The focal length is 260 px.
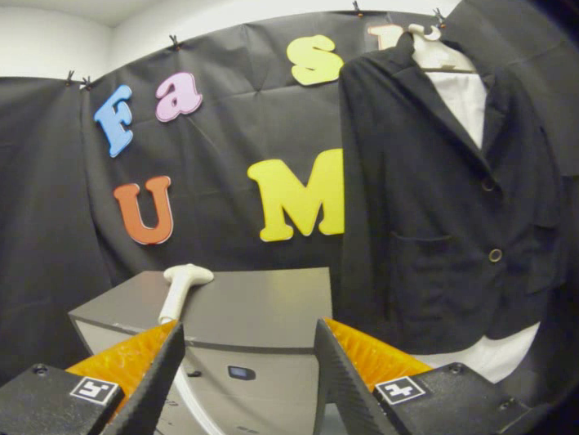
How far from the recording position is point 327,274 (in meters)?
0.556

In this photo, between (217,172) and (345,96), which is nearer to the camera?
(345,96)

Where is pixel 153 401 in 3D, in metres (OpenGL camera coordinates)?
(-0.049, -0.083, -0.066)

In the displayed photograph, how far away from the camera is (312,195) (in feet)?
2.737

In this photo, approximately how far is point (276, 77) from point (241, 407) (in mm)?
1034

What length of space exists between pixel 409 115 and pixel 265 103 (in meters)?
0.575

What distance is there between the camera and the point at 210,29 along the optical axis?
78.4 centimetres

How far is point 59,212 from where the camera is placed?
2.599 feet

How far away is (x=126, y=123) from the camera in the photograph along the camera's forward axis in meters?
0.866

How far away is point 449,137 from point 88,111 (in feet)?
4.511

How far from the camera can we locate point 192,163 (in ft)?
2.827

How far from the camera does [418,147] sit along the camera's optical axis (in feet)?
1.163

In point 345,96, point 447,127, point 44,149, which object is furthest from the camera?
point 44,149

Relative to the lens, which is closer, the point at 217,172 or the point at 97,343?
the point at 97,343

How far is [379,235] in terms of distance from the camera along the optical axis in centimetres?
43.3

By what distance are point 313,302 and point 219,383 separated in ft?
0.751

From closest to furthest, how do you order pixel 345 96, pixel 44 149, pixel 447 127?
pixel 447 127
pixel 345 96
pixel 44 149

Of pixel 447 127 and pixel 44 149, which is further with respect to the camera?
pixel 44 149

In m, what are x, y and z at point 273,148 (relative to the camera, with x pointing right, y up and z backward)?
(-0.046, 0.255, -0.823)

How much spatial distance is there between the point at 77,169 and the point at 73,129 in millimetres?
232

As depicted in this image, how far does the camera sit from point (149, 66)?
815mm

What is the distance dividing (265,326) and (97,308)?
34.8cm

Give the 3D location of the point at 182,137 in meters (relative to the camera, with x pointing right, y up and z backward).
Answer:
(-0.375, 0.332, -0.848)
